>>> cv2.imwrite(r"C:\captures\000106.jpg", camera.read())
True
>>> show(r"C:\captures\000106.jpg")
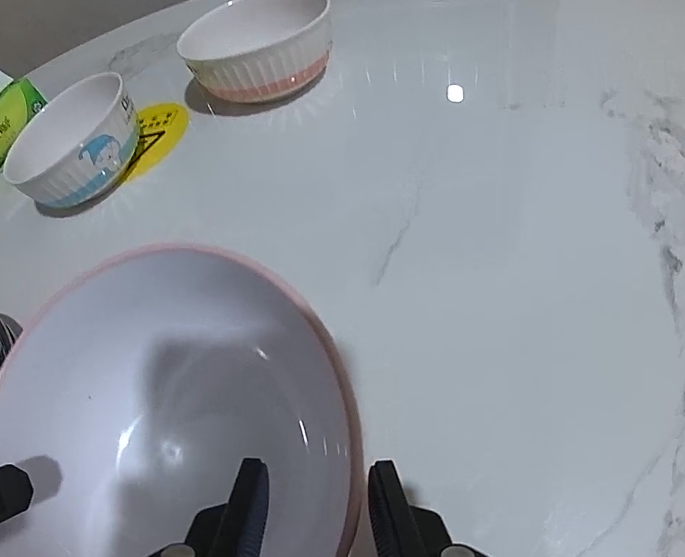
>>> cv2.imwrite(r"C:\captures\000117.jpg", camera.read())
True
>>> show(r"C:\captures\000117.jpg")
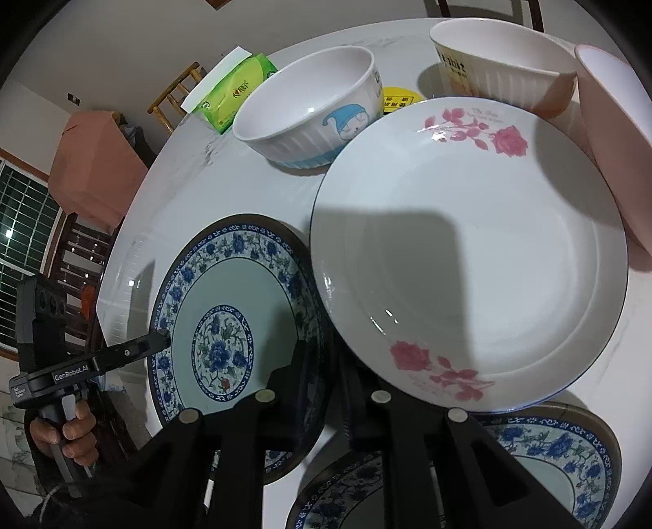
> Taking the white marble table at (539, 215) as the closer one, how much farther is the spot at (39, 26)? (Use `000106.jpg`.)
66.6 centimeters
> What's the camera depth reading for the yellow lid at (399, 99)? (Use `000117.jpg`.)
16.8 centimeters
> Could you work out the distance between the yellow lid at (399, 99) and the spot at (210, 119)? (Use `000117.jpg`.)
26.0 centimeters
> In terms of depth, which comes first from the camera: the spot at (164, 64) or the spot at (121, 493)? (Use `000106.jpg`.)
the spot at (121, 493)
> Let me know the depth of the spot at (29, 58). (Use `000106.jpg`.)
96.5 centimeters
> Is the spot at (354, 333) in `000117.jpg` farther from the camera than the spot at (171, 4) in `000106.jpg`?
no
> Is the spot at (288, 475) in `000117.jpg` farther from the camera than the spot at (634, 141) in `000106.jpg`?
no
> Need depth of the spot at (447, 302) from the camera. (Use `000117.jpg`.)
11.5 centimeters
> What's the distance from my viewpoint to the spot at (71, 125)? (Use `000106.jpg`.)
31.1 centimeters
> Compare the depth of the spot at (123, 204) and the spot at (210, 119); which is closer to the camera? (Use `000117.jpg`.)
the spot at (210, 119)
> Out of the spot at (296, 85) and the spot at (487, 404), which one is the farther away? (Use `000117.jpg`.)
the spot at (296, 85)
